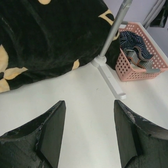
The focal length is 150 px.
left or right the basket at x=126, y=70: Right
depth at the basket at x=126, y=70: 55.7 centimetres
